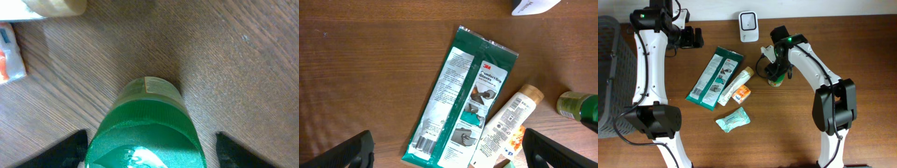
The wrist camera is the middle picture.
Tell me how far the end effector's fingertips are from the jar located at (573, 105).
Answer:
about 36.0 centimeters
